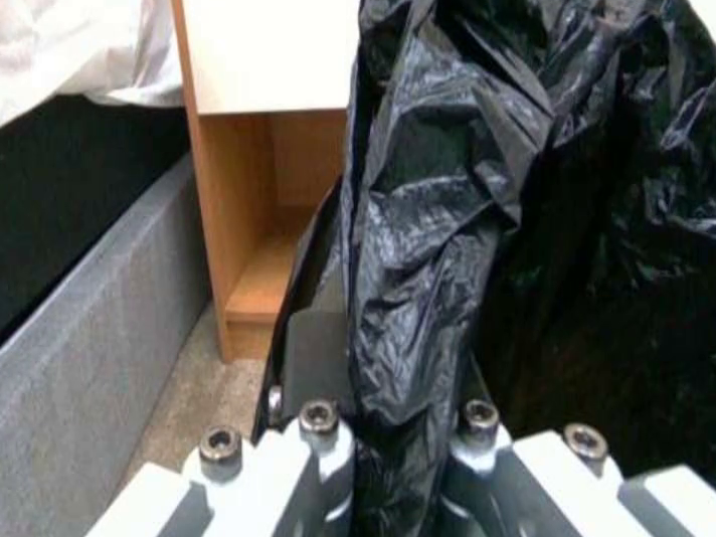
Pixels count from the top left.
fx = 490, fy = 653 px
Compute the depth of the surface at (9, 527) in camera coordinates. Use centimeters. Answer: 37.9 cm, roughly.
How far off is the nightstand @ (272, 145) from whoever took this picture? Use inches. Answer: 35.4 in from the camera.
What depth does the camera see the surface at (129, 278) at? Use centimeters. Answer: 56.3 cm.
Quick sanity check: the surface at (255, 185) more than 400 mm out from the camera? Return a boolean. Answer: true
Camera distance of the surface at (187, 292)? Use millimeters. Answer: That's 718 mm.
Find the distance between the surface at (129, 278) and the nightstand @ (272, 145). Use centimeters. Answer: Roughly 39.7 cm.
